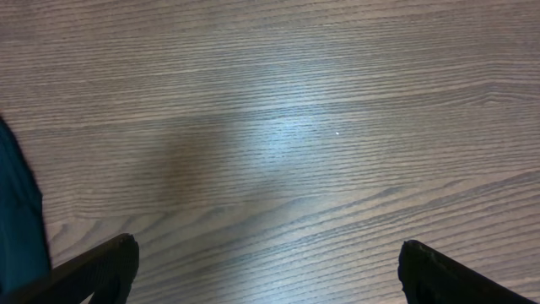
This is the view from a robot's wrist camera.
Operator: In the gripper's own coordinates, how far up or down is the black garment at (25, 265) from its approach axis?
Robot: 0.131 m down
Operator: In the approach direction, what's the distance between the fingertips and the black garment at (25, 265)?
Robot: around 0.107 m
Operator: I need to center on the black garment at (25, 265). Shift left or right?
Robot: left
